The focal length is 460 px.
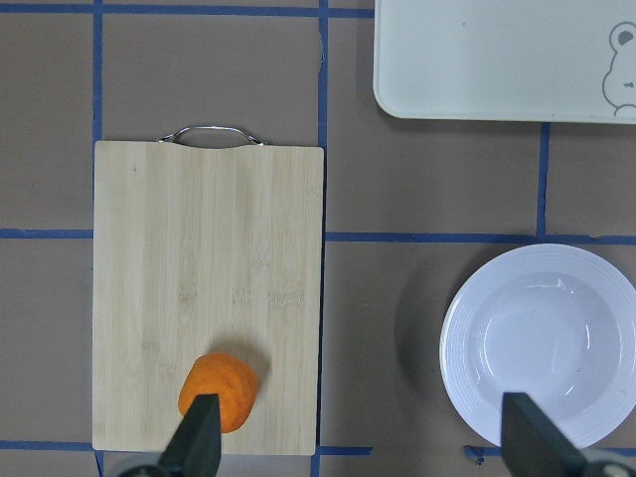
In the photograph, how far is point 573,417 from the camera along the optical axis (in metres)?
0.491

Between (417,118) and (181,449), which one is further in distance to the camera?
(417,118)

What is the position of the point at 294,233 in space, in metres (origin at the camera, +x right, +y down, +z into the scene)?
(-0.029, -0.005, 0.487)

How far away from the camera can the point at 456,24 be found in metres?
0.490

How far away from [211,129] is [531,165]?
0.349 meters

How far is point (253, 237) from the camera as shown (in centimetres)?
48.7

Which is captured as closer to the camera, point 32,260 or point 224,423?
point 224,423

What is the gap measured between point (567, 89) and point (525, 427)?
0.471 m

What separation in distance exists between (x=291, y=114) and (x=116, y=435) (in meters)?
0.396

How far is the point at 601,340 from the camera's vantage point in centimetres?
49.5

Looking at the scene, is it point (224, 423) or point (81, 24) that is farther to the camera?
point (81, 24)

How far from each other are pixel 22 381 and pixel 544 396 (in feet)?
1.888

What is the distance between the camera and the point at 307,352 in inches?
19.50

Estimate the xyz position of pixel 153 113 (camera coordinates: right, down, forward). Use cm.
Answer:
(-18.1, -13.3, 49.4)

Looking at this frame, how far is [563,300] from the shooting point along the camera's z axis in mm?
497

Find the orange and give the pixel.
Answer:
(219, 392)

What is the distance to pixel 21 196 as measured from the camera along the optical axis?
49.6 centimetres

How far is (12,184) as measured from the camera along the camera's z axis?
495 mm
